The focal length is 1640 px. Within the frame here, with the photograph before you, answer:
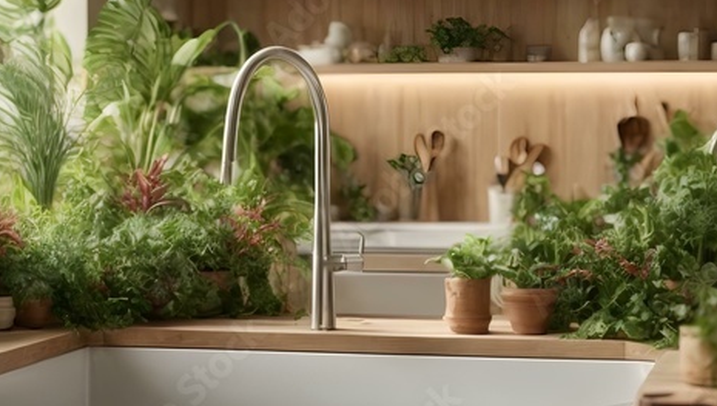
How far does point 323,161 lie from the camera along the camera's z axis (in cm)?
270

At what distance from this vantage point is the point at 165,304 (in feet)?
9.47

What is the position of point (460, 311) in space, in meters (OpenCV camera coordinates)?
(0.17, 0.18, 2.73)

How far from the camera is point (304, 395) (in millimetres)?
2697

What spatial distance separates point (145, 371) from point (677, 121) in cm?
322

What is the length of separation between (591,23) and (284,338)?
314 cm

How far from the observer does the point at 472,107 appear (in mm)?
5780

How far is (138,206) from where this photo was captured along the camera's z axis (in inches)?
125

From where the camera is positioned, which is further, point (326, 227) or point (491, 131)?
point (491, 131)

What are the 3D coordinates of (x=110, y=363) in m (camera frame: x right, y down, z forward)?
(-0.42, 0.27, 2.77)

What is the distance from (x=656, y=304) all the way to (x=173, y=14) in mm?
3116

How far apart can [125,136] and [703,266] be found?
247 centimetres

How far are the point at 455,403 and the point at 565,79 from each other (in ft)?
10.7

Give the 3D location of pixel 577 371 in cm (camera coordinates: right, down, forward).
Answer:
(34, 26, 257)

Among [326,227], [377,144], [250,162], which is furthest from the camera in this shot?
[377,144]

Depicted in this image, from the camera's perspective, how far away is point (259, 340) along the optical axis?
272cm

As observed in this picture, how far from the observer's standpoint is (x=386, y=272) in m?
4.92

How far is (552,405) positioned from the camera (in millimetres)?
2585

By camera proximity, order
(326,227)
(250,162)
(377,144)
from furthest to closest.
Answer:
(377,144) > (250,162) > (326,227)

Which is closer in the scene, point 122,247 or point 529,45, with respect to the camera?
point 122,247

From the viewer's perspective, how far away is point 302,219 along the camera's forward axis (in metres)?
3.55

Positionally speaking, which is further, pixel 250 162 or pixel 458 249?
pixel 250 162

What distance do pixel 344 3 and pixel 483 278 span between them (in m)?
3.19
